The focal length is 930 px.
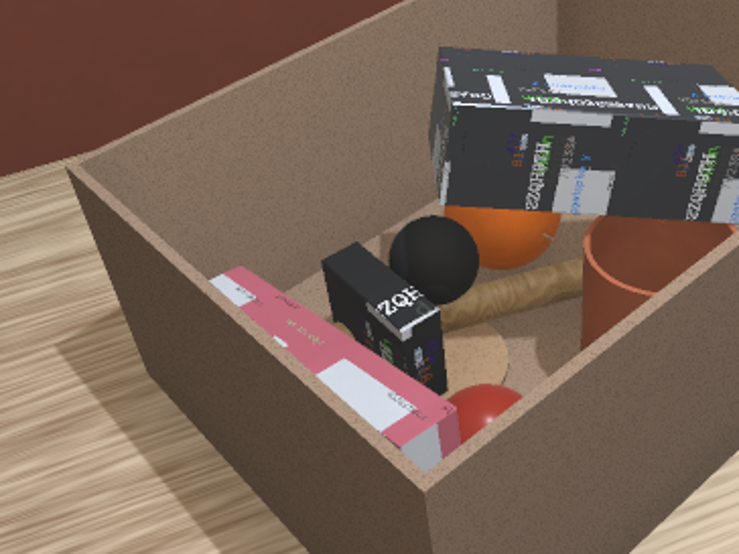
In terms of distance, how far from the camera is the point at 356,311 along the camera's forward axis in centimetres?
56.0

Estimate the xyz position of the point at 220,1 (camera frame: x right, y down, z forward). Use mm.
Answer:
(-146, -270, 897)

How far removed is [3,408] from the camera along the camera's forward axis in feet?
2.02

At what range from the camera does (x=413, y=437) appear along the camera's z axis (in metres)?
0.43

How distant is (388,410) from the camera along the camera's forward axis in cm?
44.4

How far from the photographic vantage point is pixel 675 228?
21.56 inches

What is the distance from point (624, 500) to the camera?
1.464ft

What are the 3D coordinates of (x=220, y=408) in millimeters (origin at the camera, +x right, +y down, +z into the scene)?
(-81, 71, 505)

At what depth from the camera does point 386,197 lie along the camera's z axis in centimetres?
68.7

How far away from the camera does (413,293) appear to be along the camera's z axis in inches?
21.16

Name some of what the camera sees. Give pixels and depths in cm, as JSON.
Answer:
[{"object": "box", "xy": [591, 136], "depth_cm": 48.5}, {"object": "ball", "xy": [435, 258], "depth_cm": 55.6}]
